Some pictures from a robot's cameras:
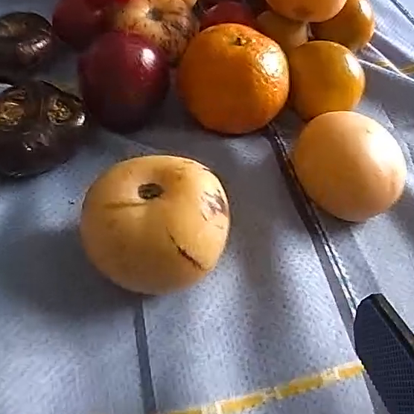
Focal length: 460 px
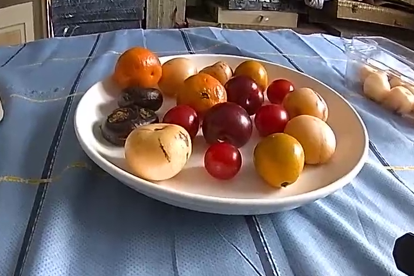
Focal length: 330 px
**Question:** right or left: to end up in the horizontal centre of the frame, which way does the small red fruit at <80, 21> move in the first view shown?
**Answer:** right

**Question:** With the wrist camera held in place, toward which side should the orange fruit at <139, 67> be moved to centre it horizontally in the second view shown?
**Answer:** right

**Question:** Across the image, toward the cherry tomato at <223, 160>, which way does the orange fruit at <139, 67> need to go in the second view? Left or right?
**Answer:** right

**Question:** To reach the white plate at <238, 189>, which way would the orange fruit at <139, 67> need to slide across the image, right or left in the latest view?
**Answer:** right

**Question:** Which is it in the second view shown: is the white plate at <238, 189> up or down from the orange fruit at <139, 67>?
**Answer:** down

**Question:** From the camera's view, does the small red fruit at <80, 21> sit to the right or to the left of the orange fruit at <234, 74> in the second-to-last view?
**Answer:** left

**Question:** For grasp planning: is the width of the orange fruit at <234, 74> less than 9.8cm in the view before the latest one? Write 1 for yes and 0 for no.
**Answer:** 1

